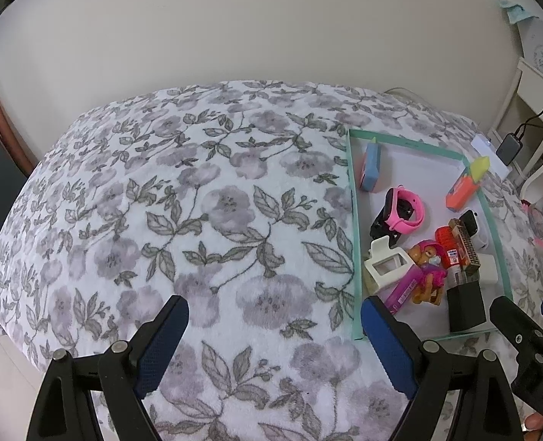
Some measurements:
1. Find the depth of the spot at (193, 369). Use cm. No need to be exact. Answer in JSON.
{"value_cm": 19}
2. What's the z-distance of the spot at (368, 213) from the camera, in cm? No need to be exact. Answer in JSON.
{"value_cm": 28}
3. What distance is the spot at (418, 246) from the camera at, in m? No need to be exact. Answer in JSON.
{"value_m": 0.22}
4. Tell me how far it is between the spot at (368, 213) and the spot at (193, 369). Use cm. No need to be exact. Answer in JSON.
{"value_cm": 27}
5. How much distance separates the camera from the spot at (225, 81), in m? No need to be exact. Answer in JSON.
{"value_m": 0.51}
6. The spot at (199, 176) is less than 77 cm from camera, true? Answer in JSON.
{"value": true}
